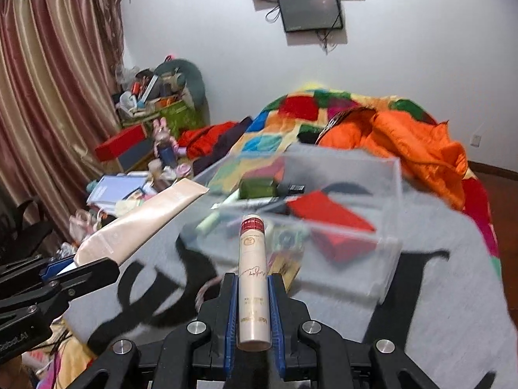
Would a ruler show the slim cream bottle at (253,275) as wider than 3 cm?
No
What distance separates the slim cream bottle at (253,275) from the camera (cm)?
11.5
